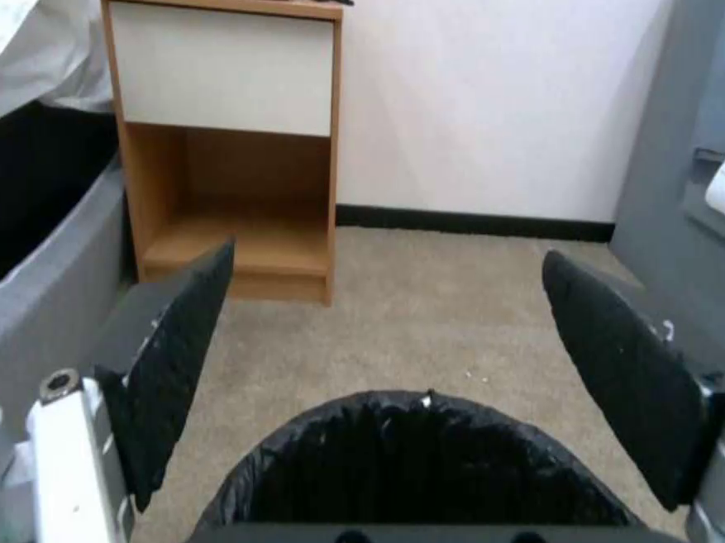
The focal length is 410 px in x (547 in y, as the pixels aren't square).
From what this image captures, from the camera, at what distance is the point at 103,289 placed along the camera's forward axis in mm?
681

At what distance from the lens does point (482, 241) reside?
1.138 m

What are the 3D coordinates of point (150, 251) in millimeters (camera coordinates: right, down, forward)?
(-428, -30, 806)

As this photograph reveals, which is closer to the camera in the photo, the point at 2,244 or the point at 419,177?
the point at 2,244

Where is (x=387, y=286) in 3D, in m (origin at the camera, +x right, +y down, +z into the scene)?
(0.057, 0.025, 0.935)

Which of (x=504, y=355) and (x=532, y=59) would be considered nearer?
(x=504, y=355)

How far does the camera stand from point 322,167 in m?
1.042

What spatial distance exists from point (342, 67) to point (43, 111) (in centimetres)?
63.5

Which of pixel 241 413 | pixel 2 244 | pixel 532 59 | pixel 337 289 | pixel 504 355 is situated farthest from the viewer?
pixel 532 59

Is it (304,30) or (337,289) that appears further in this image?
(337,289)

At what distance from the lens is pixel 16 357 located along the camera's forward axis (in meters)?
0.467

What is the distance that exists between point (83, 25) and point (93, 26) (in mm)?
149

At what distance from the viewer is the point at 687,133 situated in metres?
0.938

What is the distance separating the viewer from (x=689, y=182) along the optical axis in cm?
88.7

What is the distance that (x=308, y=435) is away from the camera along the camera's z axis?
0.266 meters

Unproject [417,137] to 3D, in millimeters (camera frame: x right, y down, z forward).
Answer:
(148, -268, 1074)

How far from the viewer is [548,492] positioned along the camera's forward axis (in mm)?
260

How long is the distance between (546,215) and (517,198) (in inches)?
4.06

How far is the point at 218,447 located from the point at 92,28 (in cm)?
56.2

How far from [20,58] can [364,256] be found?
71.0 cm

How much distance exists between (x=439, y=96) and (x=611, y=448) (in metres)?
0.706

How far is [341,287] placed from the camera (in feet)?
2.989

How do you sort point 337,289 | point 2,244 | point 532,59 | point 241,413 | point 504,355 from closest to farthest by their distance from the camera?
point 2,244
point 241,413
point 504,355
point 337,289
point 532,59
